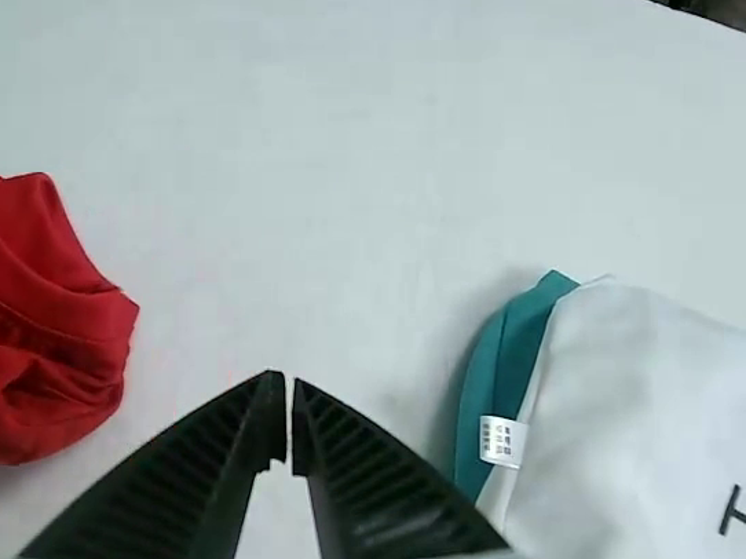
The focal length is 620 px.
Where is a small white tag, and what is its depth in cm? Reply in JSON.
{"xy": [503, 435], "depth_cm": 19.3}
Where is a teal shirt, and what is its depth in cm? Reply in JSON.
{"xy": [508, 342], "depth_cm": 23.8}
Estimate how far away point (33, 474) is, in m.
0.198
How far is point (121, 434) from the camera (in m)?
0.209
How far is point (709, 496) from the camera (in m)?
0.201
